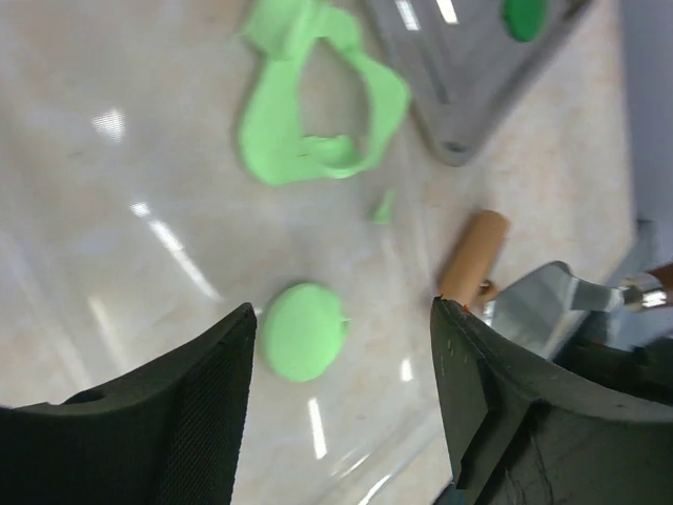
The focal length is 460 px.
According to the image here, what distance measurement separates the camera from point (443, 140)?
1.214 feet

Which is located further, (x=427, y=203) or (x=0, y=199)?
(x=427, y=203)

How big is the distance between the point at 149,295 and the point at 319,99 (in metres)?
0.158

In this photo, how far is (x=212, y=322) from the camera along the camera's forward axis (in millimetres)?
266

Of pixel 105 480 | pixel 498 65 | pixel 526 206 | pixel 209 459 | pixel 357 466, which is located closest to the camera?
pixel 105 480

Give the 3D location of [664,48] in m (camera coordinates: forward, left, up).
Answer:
(0.597, -0.446, 0.277)

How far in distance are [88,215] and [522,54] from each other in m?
0.407

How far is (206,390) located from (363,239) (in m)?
0.251

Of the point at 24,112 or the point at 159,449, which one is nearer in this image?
the point at 159,449

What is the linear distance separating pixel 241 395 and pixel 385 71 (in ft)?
0.795

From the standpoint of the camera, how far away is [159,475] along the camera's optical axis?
6.7 cm

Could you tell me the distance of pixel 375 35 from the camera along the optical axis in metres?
0.314

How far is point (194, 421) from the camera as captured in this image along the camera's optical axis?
0.265ft

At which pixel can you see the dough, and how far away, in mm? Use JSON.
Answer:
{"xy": [312, 105], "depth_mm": 291}

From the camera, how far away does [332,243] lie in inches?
12.39

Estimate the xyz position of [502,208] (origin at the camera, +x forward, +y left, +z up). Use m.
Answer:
(0.443, -0.163, 0.043)

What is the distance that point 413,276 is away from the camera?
372 mm

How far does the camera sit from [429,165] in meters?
0.368
